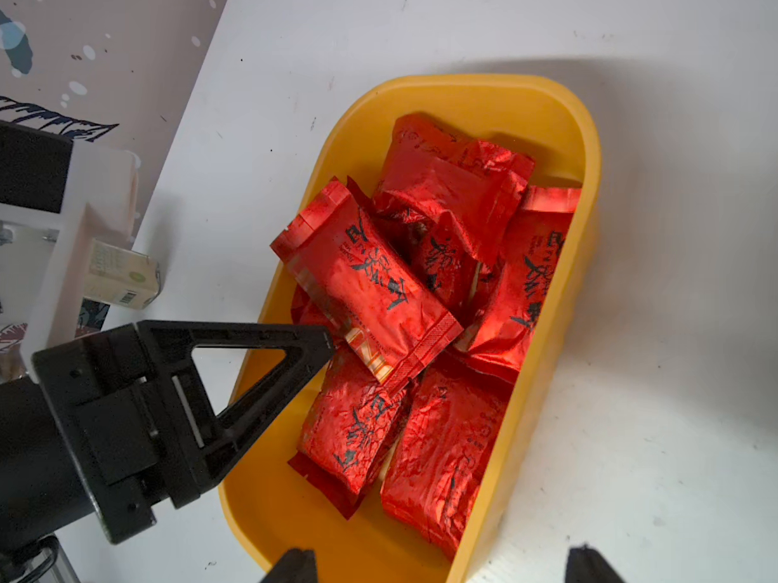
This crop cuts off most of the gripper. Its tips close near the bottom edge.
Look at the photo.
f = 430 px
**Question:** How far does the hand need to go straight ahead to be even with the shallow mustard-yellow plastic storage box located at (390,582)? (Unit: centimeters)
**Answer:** 7.6 centimeters or so.

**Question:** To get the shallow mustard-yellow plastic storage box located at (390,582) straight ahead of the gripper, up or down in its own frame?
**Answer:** It's down in the gripper's frame.

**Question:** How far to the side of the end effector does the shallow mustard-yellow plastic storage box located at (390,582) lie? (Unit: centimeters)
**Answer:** Something like 2.4 centimeters left.

